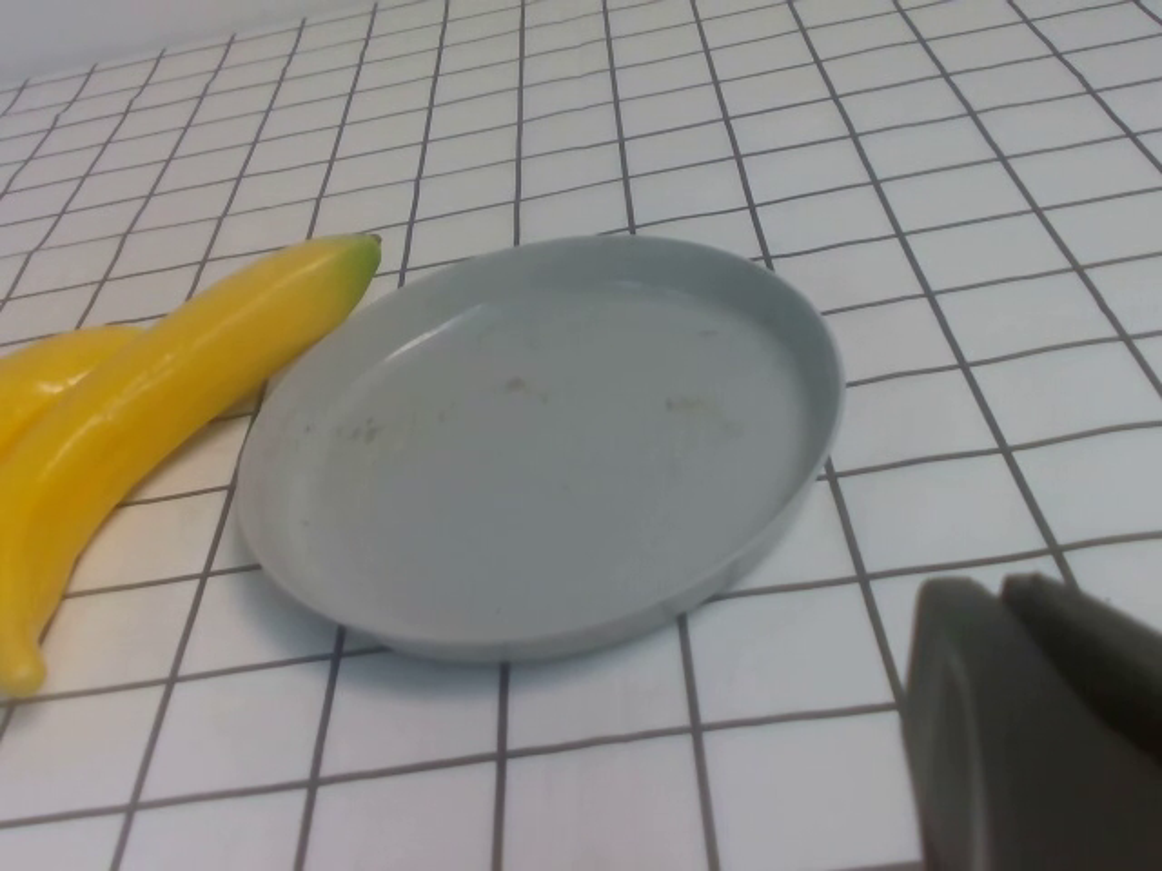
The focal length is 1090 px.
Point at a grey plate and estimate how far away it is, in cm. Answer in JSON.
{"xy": [558, 436], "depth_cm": 34.2}
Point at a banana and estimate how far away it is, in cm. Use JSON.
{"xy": [240, 331], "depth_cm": 36.2}
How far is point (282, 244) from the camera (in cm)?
47.9
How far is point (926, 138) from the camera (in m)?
0.44
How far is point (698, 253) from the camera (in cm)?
38.3
